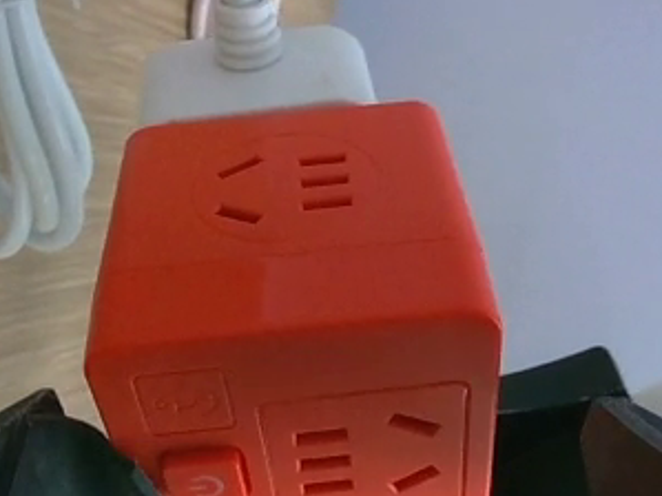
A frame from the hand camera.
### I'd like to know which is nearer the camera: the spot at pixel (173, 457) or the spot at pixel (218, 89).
the spot at pixel (173, 457)

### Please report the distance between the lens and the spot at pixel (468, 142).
66.8 cm

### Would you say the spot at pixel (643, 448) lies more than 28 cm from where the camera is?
no

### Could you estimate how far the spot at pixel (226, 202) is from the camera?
14.0 cm

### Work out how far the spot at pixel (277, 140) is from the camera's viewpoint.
15.1 cm

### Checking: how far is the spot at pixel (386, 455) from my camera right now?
13.2 cm

